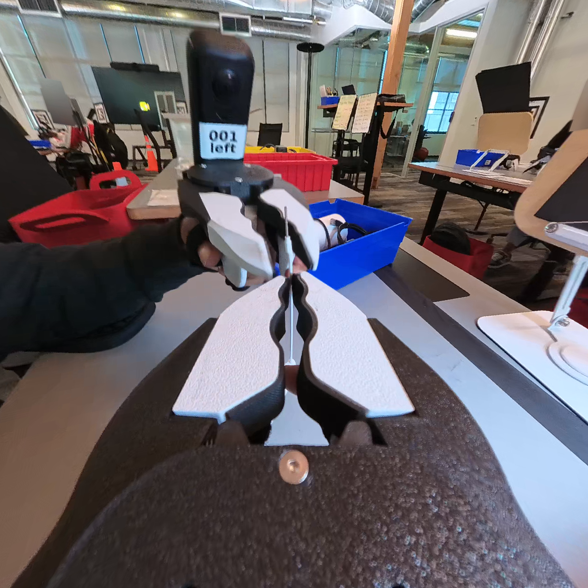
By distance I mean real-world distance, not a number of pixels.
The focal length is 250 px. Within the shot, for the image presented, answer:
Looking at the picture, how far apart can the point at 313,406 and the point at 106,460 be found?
5.0cm

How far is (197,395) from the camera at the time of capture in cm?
6.7

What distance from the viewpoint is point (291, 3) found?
4.441 metres

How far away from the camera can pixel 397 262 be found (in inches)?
22.42

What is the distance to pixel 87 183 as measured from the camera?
3743mm

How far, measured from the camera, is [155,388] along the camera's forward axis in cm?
6.9

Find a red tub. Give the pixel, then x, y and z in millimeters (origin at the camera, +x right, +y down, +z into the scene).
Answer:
(73,213), at (-549, -201, 614)

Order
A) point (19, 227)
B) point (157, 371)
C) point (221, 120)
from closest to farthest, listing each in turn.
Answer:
point (157, 371)
point (221, 120)
point (19, 227)

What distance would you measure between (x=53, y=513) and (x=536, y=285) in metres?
2.284

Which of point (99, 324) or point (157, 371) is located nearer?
point (157, 371)

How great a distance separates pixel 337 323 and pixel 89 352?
38.6cm

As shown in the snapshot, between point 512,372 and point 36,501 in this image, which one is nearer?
point 36,501

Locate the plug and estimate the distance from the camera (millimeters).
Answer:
(288, 246), 145 millimeters

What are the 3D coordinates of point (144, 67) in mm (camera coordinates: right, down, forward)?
(-2773, -4194, 4563)

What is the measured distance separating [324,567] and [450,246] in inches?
81.56

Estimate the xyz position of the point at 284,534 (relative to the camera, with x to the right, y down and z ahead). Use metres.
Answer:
(-0.002, 0.040, 0.041)

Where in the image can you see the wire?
[291, 321]

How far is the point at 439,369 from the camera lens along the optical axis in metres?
0.321

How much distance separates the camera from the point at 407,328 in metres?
0.387

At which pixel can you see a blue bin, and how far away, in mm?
(366, 251), 456 mm

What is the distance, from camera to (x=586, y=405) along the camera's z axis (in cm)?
27.8
